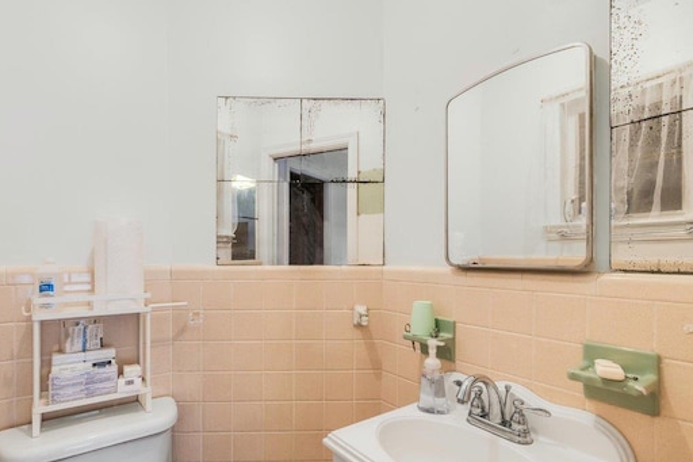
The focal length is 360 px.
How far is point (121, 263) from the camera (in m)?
1.179
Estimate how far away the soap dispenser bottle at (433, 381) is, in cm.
106.0
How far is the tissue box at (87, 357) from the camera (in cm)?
113.1
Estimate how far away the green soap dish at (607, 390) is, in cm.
75.0
